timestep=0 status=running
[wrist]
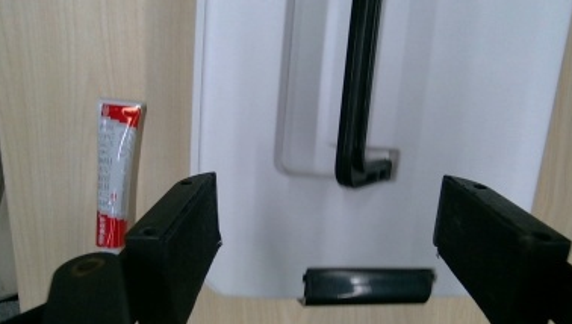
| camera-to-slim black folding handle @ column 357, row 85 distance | 13.6 cm |
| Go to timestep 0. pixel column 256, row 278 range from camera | 15.5 cm |
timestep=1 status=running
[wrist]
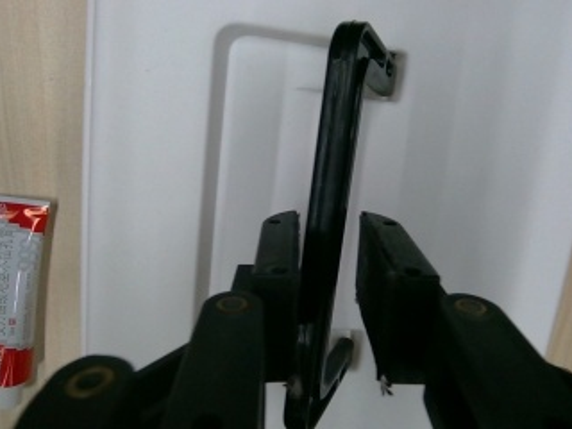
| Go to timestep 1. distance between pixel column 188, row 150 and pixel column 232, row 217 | 5.3 cm |
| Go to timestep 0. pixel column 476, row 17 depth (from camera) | 15.3 cm |
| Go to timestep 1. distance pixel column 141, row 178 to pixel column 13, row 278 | 9.7 cm |
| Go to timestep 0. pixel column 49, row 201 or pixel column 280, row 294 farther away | Pixel column 49, row 201 |
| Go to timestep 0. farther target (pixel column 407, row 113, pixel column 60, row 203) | Pixel column 60, row 203 |
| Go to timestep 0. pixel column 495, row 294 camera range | 7.3 cm |
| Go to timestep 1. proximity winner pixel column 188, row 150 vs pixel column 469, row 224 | Pixel column 188, row 150 |
